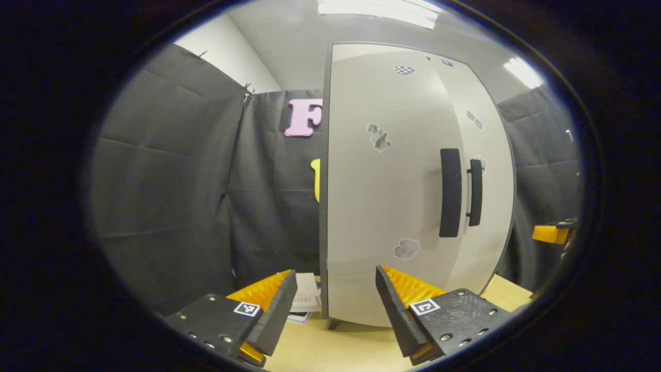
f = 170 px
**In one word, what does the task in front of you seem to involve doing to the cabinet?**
Opening

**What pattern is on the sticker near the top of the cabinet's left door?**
Black and white checks

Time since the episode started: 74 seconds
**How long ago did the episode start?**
The episode started 74 seconds ago.

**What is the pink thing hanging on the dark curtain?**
A letter F

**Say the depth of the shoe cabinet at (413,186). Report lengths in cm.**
~29.5 centimeters

